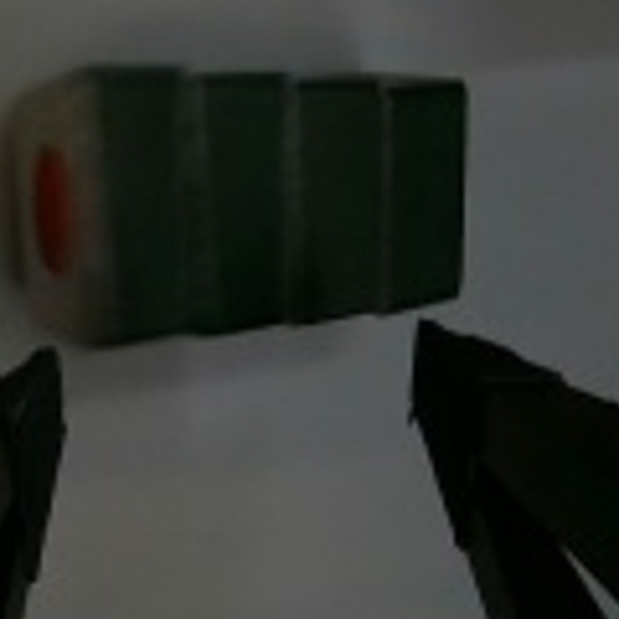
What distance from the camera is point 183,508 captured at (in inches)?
8.16

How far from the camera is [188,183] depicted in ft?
0.512

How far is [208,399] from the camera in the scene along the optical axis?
8.11 inches

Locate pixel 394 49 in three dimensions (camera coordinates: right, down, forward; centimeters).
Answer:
(2.2, -5.1, 21.5)

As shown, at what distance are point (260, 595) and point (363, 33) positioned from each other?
116mm

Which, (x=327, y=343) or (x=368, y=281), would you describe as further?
(x=327, y=343)

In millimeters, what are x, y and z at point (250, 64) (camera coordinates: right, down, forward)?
(-15, -45, 196)

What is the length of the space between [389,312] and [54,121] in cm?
7.9

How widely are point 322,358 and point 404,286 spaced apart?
43 millimetres

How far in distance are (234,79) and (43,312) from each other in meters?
0.056

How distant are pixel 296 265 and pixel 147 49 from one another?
5.3cm

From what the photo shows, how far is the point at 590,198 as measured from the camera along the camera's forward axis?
256 mm

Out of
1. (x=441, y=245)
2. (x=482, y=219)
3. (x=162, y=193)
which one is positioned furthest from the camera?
(x=482, y=219)

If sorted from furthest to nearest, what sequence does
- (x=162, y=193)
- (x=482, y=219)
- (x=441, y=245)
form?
(x=482, y=219)
(x=441, y=245)
(x=162, y=193)

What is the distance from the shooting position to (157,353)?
19.7cm

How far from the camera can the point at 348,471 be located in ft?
0.755

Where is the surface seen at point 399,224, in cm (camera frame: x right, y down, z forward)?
(1.9, -1.4, 17.9)

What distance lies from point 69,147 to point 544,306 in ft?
0.519

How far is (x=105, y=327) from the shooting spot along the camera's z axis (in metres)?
0.152

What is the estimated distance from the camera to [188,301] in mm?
160

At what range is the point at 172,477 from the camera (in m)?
0.205

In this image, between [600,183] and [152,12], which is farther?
[600,183]

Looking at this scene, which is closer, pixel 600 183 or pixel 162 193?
pixel 162 193
